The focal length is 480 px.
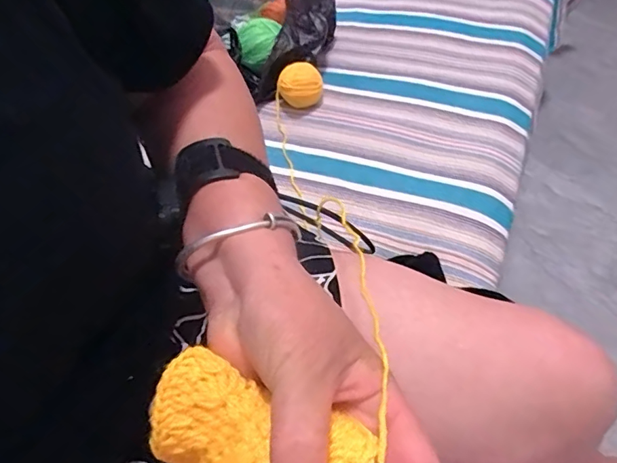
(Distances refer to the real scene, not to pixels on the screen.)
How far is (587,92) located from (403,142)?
1.174 metres

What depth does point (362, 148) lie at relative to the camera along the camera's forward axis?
60.7cm

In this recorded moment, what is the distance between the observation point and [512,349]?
13.64 inches

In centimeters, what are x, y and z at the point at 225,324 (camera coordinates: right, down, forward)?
(-3.9, 4.4, 22.5)

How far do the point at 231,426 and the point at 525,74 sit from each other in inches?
26.25

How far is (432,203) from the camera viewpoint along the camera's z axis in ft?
1.788

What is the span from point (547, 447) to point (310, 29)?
0.581 m

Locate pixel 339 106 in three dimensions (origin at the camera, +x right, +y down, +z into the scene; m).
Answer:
(0.042, -0.173, 0.664)

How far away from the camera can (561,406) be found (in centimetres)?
33.4

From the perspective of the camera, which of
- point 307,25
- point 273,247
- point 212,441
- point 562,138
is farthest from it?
point 562,138

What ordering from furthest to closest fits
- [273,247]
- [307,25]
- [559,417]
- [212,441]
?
1. [307,25]
2. [559,417]
3. [273,247]
4. [212,441]

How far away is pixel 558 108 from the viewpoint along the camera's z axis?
1387 mm

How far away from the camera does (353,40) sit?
0.766 m

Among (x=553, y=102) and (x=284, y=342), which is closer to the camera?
(x=284, y=342)

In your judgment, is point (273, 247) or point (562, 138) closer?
point (273, 247)

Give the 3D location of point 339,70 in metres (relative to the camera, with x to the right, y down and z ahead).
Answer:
(0.046, -0.243, 0.723)

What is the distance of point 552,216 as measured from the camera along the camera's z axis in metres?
1.173

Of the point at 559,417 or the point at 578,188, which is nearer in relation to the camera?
the point at 559,417

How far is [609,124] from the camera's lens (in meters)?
1.327

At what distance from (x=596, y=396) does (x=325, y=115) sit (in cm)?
45.7

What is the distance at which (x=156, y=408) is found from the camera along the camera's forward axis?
213 millimetres

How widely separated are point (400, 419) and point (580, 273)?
1.017m

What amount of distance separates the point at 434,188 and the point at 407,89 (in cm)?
18.7
